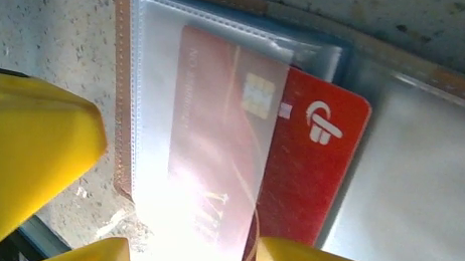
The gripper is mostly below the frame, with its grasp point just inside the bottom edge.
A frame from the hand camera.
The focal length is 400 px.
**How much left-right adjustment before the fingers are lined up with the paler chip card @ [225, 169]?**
Right 1.0 centimetres

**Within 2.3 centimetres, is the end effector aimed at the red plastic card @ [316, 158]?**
No

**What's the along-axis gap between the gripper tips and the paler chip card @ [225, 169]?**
Roughly 3.0 centimetres

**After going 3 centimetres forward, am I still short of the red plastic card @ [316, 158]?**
No

